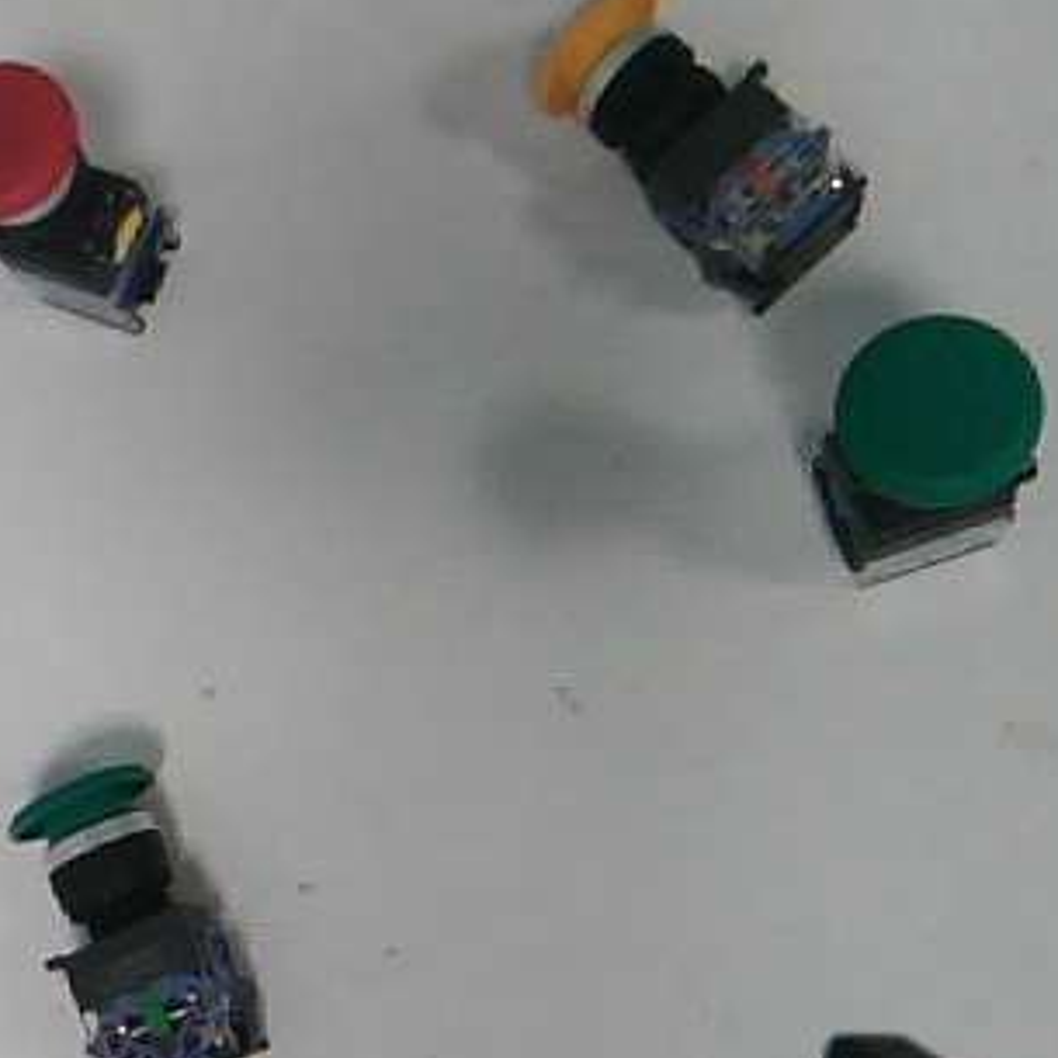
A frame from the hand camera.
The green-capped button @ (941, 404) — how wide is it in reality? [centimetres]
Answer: Roughly 3.8 cm
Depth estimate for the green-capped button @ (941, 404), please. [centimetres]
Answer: Roughly 33.2 cm
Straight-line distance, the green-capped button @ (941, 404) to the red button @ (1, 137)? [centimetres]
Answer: Roughly 21.9 cm
